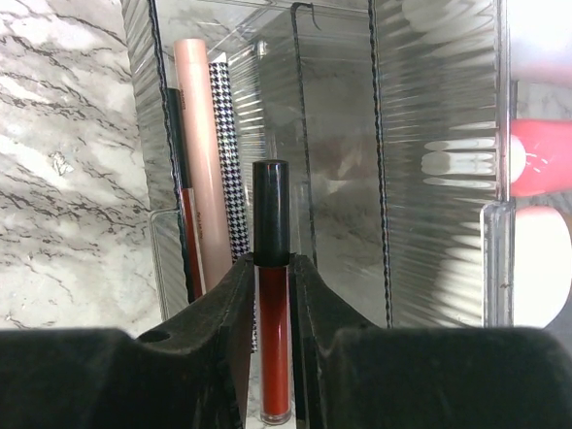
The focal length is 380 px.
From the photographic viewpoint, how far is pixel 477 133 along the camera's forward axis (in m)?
0.108

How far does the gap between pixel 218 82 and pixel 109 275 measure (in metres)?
0.122

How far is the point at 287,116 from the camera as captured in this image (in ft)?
0.797

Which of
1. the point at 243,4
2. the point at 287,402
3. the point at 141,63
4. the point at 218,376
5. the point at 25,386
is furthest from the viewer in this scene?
the point at 243,4

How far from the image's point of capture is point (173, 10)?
207 mm

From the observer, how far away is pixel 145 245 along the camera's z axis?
0.214 m

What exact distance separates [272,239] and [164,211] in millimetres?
100

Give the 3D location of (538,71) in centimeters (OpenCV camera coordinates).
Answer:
(9.1, -5.2, 13.4)

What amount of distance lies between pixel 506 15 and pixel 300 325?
9.5cm

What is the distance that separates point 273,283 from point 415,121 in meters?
0.075

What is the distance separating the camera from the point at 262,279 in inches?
5.46

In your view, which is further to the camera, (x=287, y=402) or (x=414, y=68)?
(x=287, y=402)

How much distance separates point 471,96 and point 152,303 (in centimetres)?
19.2

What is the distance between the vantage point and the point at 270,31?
0.234 meters

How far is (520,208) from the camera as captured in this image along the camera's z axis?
0.538ft

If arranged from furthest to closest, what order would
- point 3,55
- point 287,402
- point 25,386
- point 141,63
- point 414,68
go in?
point 141,63
point 3,55
point 287,402
point 414,68
point 25,386

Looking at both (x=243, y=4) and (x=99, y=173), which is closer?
(x=99, y=173)

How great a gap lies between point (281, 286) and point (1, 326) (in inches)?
5.85

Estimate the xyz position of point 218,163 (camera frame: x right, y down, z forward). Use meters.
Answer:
(-0.028, -0.021, 0.158)

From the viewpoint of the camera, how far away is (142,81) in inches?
8.00

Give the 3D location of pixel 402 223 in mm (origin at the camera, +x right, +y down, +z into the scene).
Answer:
(43, 3, 139)

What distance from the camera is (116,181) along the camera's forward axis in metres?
0.203

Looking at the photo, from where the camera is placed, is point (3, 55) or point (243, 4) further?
point (243, 4)
